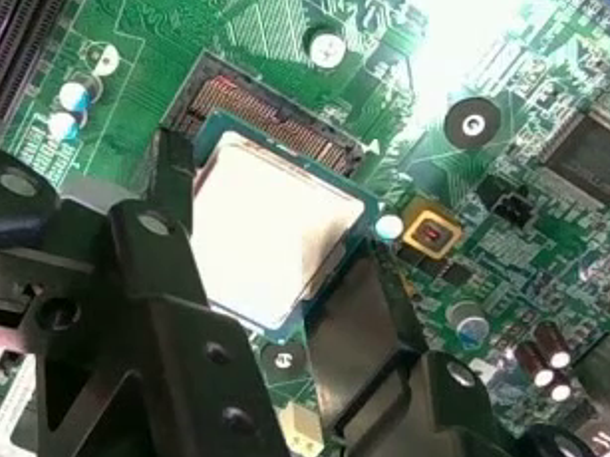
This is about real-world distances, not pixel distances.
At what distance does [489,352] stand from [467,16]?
0.286 feet

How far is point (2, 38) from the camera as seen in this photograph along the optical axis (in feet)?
0.519

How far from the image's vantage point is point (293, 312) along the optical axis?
16.0 centimetres

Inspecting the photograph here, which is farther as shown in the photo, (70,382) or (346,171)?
(346,171)

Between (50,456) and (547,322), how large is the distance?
0.142 m

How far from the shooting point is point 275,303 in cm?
15.8

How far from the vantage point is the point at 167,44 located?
16.5 cm

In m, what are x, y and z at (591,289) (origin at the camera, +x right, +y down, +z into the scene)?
(0.070, 0.015, 0.204)

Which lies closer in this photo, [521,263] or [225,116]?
[225,116]

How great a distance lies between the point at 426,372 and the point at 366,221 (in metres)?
0.042

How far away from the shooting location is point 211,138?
146 mm

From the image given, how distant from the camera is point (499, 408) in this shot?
220mm

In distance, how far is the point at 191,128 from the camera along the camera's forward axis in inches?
6.75

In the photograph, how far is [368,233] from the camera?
157 mm

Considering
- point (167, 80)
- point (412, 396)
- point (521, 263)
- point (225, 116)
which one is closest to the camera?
point (412, 396)

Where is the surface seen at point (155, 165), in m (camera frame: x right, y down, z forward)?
(-0.026, -0.011, 0.135)

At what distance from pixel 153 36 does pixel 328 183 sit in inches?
1.95

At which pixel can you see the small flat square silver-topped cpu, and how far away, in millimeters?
[267,225], 152 millimeters
